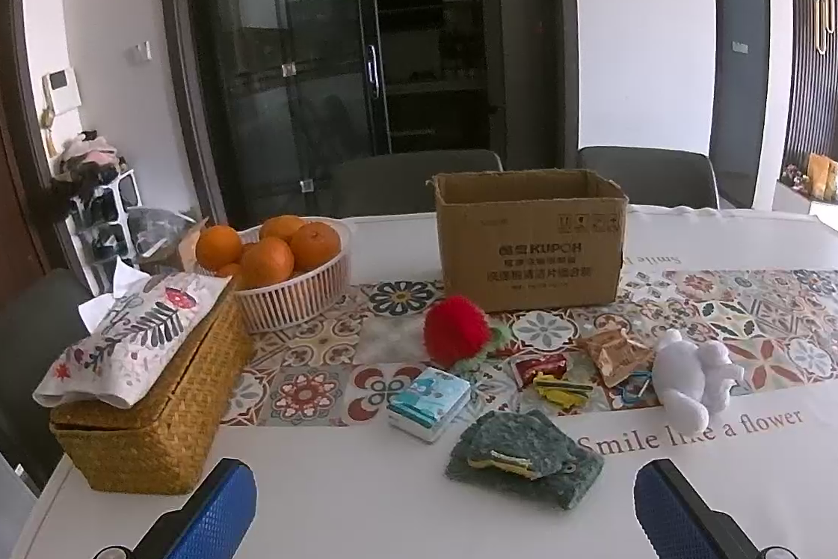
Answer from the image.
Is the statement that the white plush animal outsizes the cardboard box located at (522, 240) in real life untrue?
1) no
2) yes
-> 2
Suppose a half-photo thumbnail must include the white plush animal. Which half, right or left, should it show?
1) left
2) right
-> 2
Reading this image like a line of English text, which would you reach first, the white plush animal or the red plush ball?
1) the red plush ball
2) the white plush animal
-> 1
